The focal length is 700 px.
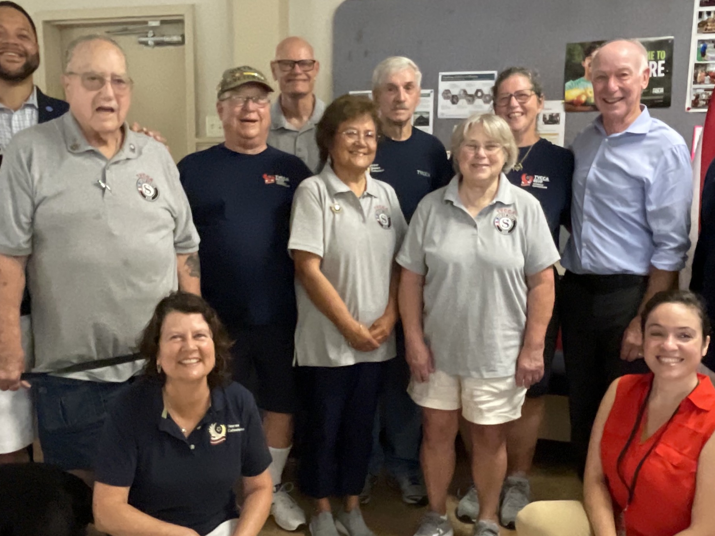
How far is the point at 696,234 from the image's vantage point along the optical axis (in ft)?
9.74

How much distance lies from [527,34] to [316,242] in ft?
6.35

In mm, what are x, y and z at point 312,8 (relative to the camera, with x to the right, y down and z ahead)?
(-238, -1375, 3815)

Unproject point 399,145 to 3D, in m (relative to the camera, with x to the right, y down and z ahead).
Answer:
(0.15, -0.44, 2.57)

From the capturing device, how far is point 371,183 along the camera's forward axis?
2.26 metres

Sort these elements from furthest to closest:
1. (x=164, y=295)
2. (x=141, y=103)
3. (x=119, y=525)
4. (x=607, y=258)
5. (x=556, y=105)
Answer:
1. (x=141, y=103)
2. (x=556, y=105)
3. (x=607, y=258)
4. (x=164, y=295)
5. (x=119, y=525)

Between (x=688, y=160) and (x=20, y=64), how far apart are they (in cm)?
216

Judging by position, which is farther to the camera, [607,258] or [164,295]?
[607,258]

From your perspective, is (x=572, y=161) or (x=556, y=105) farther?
(x=556, y=105)

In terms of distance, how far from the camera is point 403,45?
366 cm

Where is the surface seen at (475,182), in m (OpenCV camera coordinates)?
(0.36, -0.26, 2.14)

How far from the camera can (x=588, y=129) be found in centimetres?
247

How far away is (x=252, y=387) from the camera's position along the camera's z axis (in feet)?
8.04

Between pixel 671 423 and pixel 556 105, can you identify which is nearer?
pixel 671 423

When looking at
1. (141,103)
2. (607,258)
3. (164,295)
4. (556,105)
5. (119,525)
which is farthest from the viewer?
(141,103)

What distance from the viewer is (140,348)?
1735mm

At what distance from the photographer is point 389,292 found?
2.29m

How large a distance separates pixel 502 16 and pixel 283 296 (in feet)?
6.58

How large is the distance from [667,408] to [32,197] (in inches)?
67.4

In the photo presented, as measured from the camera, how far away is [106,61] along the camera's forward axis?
1843 millimetres

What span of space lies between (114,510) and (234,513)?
0.33 metres

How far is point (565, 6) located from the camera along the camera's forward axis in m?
3.41

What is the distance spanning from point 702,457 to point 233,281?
1458 mm
